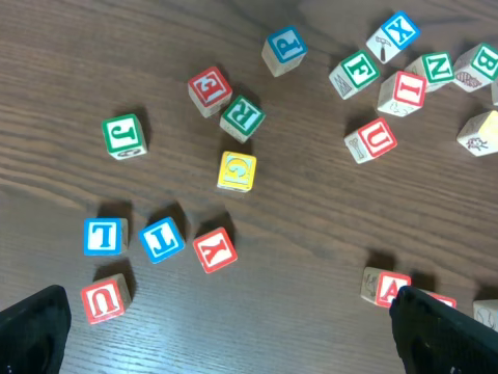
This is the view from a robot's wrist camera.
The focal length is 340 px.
**Question:** If this image had been mistakenly mirrored left-to-right, on which side of the cube at 355,73 would the red-lettered block at 215,248 appear, left or right?
**Answer:** right

**Question:** After an up-down flip of the picture, where would the red-lettered block at 215,248 sit relative to the cube at 355,73: left or right?
**Answer:** left

**Question:** Discarding the one that sits lower in the picture, which of the cube at 355,73 or the red-lettered block at 215,248 is kept?
**Answer:** the cube

**Question:** If each object's y is its pixel distance from the top edge of the image, which is nearer zero, the red-lettered block at 215,248 or the cube at 355,73?
**Answer:** the cube

